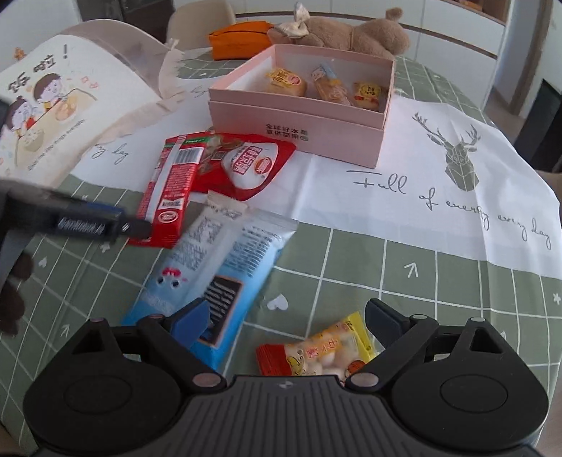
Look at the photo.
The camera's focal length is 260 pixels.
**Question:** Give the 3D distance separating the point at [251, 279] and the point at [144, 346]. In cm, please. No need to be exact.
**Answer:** ~12 cm.

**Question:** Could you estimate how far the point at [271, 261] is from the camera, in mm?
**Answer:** ~201 mm.

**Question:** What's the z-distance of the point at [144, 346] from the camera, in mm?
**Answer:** ~75 mm.

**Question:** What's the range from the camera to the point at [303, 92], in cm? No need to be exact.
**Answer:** ~34 cm.

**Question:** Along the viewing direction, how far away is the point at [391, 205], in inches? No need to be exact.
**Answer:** ~9 in.

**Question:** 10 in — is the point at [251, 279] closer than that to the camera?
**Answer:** Yes.

